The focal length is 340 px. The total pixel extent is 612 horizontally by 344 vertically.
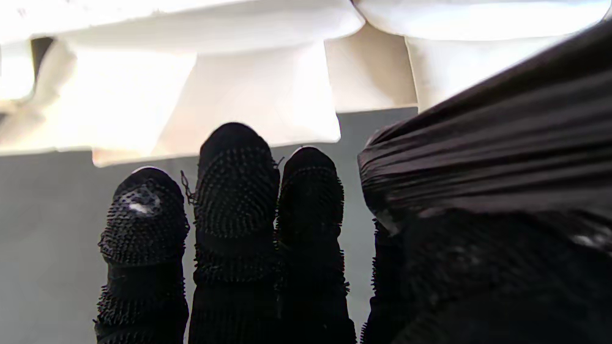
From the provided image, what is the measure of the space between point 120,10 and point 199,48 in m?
0.14

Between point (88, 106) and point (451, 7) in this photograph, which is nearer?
point (88, 106)

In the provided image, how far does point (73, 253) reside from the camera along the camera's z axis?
411mm

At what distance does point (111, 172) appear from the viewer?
43.3 cm

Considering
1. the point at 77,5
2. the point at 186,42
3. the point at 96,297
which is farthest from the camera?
the point at 186,42

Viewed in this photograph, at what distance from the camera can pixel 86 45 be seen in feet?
1.44

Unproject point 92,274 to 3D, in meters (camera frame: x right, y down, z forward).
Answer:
(-0.264, 0.126, 0.410)

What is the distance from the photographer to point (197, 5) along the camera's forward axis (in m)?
0.33

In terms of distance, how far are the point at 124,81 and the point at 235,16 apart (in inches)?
6.72

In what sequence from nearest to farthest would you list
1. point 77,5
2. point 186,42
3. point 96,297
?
point 77,5 → point 96,297 → point 186,42

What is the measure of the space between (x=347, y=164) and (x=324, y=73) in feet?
0.44

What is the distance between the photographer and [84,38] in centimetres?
43.5

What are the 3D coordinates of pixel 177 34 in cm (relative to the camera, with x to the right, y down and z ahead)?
(-17.2, -18.5, 44.8)

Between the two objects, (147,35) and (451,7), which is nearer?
(147,35)

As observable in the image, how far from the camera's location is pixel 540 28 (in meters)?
0.53

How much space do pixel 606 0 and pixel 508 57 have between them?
0.19m

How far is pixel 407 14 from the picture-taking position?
0.48 metres

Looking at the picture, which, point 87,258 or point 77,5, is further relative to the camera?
point 87,258

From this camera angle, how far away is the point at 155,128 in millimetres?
442

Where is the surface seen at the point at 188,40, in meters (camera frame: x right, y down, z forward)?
(-0.159, -0.178, 0.453)

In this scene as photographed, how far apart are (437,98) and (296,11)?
0.771 ft

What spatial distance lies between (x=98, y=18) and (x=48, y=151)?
20.3 centimetres

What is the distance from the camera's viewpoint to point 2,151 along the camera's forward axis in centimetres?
40.8
